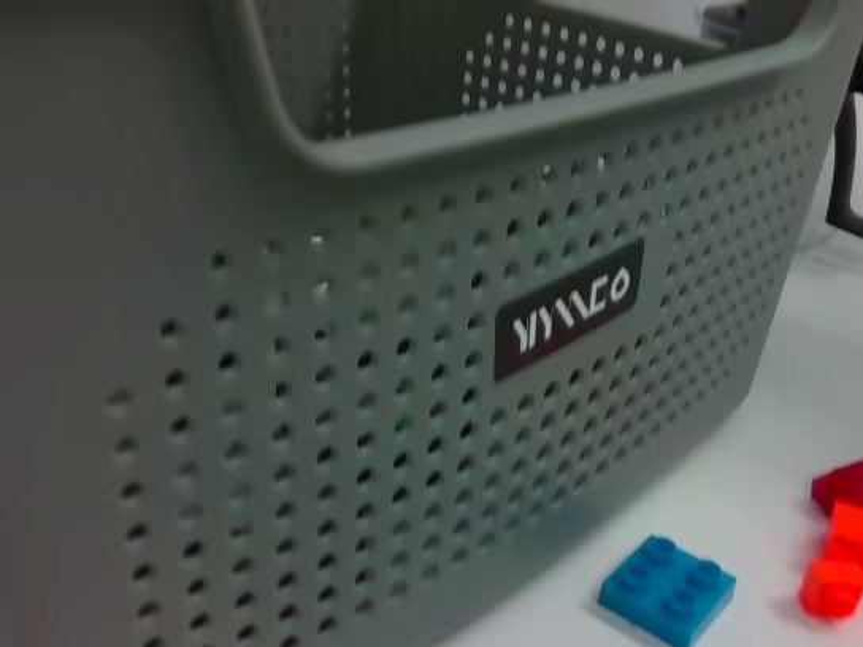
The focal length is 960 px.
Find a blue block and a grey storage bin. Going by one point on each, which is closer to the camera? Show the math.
Blue block: at (667, 592), depth ≈ 29.8 cm
Grey storage bin: at (319, 398), depth ≈ 19.6 cm
Depths: 19.6 < 29.8
Closer to the camera: grey storage bin
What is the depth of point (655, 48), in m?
0.411
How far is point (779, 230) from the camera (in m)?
0.336
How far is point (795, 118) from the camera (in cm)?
30.3
